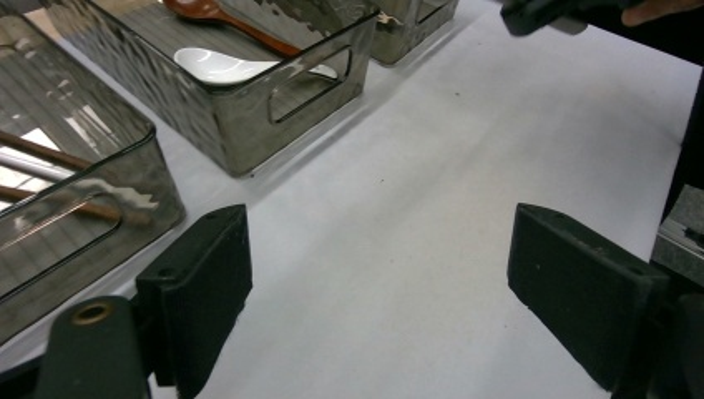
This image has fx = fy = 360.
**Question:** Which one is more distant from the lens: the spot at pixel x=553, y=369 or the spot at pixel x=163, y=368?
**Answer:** the spot at pixel x=553, y=369

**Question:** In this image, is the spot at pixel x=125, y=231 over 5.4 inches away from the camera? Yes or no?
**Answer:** yes

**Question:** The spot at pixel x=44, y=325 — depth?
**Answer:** 7.4 inches

